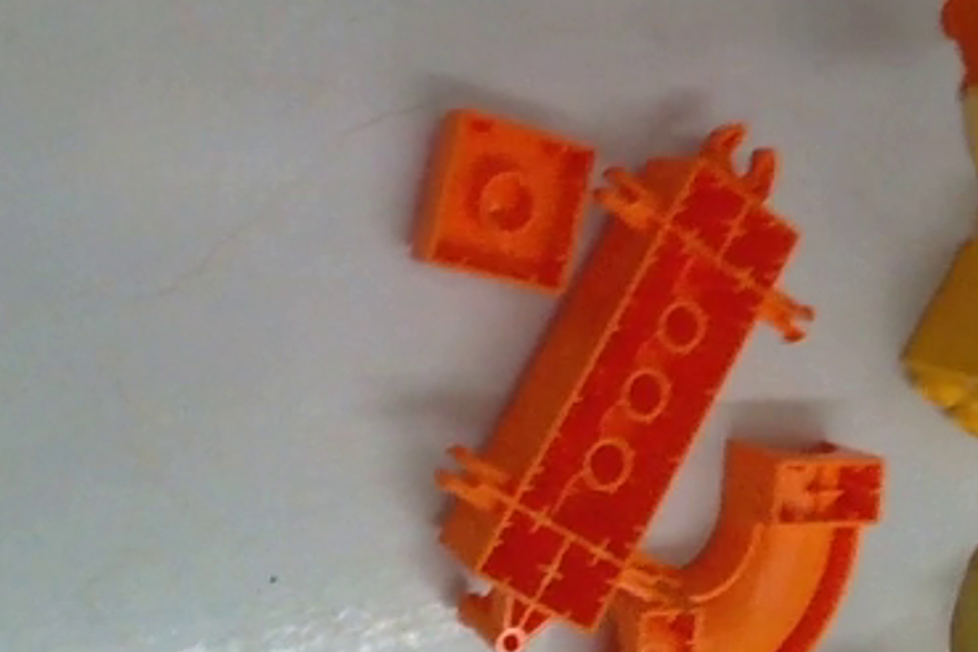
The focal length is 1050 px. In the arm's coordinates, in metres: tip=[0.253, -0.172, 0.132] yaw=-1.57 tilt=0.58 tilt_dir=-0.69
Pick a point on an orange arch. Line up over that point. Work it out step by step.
Orange arch: at (746, 597)
Where the gripper would land: (196, 390)
Error right in the image ~ 0.122 m
Error up in the image ~ -0.056 m
Image right, in the arm's axes = (cos(yaw), sin(yaw)) = (cos(-1.57), sin(-1.57)) = (0.001, -1.000)
Image up, in the arm's axes = (-sin(yaw), cos(yaw)) = (1.000, 0.001)
Move = error right * image right + error up * image up = 0.122 * (0.001, -1.000) + (-0.056) * (1.000, 0.001) = (-0.056, -0.122) m
Goal = tip + move = (0.253, -0.172) + (-0.056, -0.122) = (0.197, -0.294) m
Distance to move = sqrt((-0.056)**2 + (-0.122)**2) = 0.134 m
Lined up before the move (within 0.02 m)? 0.134 >= 0.02, so no
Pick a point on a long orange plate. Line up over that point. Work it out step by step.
Long orange plate: at (632, 388)
Where the gripper would land: (196, 390)
Error right in the image ~ 0.085 m
Error up in the image ~ -0.003 m
Image right, in the arm's axes = (cos(yaw), sin(yaw)) = (cos(-1.57), sin(-1.57)) = (0.001, -1.000)
Image up, in the arm's axes = (-sin(yaw), cos(yaw)) = (1.000, 0.001)
Move = error right * image right + error up * image up = 0.085 * (0.001, -1.000) + (-0.003) * (1.000, 0.001) = (-0.003, -0.085) m
Goal = tip + move = (0.253, -0.172) + (-0.003, -0.085) = (0.250, -0.257) m
Distance to move = sqrt((-0.003)**2 + (-0.085)**2) = 0.085 m
Lined up before the move (within 0.02 m)? 0.085 >= 0.02, so no
